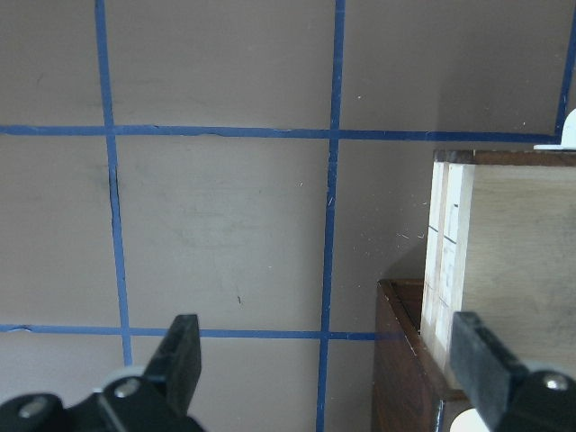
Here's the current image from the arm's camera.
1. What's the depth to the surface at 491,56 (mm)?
It's about 428 millimetres away.
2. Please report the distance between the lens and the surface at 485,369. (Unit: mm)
It's about 115 millimetres away.
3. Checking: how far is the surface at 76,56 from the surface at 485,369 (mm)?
About 465 millimetres, straight-line.
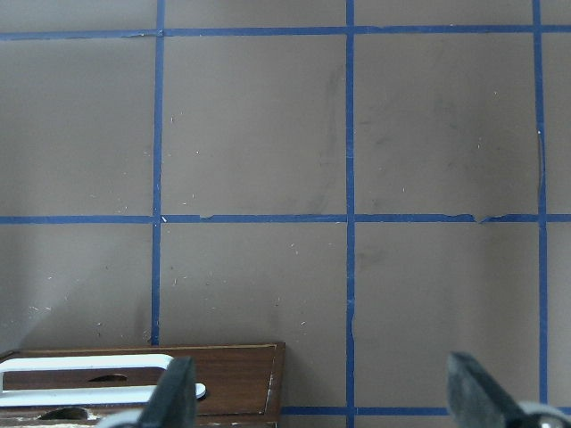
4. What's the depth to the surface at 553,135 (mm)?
It's about 513 millimetres away.
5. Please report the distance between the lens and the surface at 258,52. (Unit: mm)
It's about 524 millimetres away.
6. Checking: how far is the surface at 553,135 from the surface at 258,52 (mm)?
About 384 millimetres, straight-line.
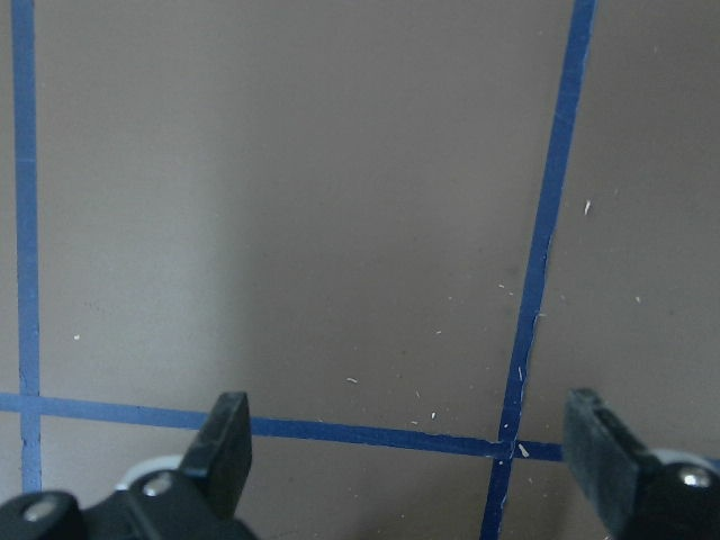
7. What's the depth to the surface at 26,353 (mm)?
It's about 255 millimetres away.
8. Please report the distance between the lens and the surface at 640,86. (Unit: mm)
It's about 232 millimetres away.
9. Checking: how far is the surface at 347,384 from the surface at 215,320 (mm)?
About 71 millimetres, straight-line.
